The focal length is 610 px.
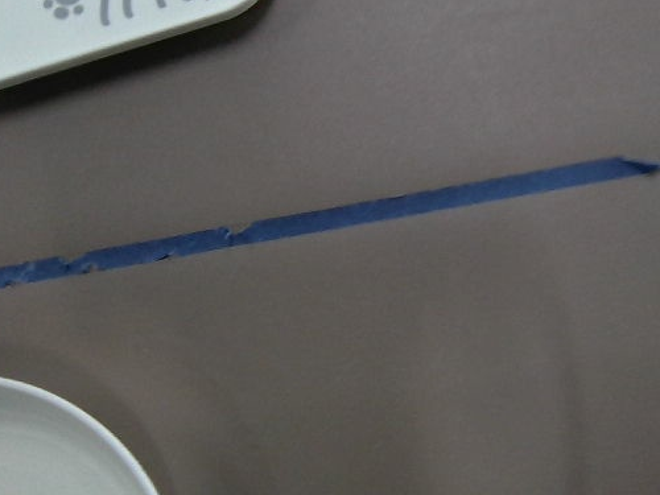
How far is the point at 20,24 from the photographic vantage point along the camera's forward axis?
29.9cm

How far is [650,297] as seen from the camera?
256mm

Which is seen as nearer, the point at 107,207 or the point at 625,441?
the point at 625,441

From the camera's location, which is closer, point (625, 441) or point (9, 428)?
point (625, 441)

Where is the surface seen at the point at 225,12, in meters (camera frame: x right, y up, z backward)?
(-0.048, 0.108, -0.283)

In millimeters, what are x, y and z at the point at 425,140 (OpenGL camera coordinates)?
(43, 48, -273)

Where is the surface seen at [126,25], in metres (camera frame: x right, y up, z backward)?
(-0.095, 0.104, -0.290)

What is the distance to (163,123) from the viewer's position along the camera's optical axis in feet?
0.951

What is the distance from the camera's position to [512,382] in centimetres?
25.9

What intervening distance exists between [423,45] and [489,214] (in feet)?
0.275

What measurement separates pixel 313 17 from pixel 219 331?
0.496 ft

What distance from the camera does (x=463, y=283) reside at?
0.870 ft

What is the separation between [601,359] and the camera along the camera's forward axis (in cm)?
25.5

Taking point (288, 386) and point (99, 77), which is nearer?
point (288, 386)

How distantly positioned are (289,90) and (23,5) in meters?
0.137

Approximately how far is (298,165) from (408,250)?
0.063 metres

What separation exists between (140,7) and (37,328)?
156mm

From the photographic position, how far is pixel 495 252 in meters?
0.265

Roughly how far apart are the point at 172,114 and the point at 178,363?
115mm

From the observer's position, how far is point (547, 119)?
26.8 centimetres

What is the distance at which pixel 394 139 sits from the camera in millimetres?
275
